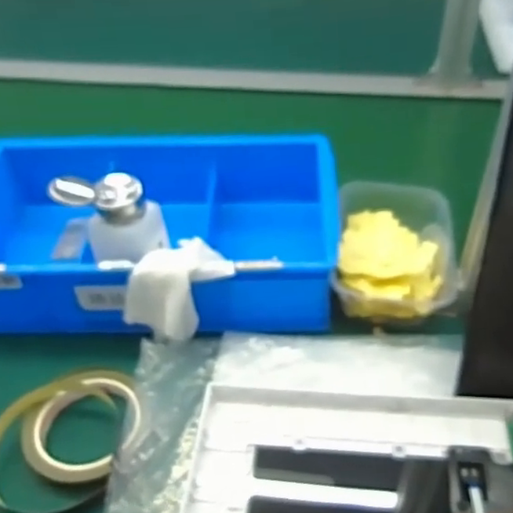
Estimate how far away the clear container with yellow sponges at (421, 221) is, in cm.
57.0
